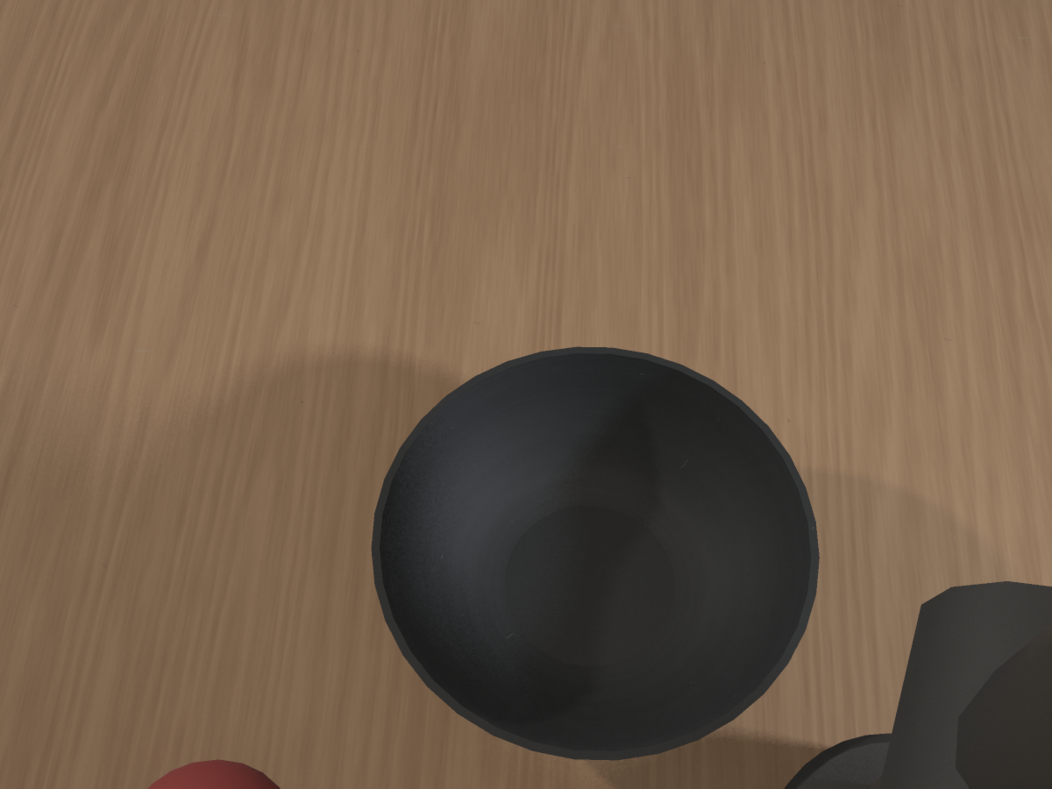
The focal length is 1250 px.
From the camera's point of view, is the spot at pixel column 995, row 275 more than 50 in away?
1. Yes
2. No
2
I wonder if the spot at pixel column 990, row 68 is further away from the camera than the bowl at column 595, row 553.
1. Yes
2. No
1
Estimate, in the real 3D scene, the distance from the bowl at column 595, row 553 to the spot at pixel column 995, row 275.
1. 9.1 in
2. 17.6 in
1
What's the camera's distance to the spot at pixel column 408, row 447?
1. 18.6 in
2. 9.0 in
1
